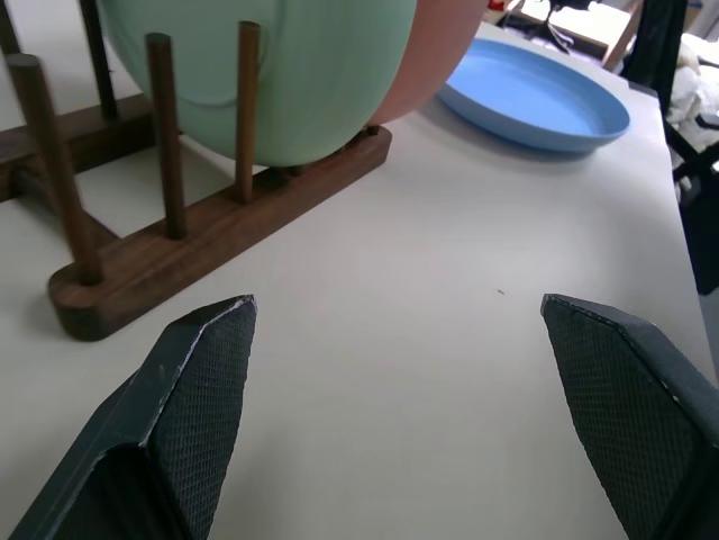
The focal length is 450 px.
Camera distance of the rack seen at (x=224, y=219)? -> 19.4 cm
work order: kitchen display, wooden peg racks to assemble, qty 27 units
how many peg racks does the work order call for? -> 27 units
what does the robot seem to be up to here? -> probably loading plates into a rack
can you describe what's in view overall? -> a dark wooden rack with upright pegs stands on a white table, holding a mint green plate and a pink one. a blue plate lies flat further back near the table's edge. two dark gripper fingers with textured pads reach in from the bottom corners, and there's some blurry clutter in the background.
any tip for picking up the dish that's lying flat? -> grip it by its raised rim
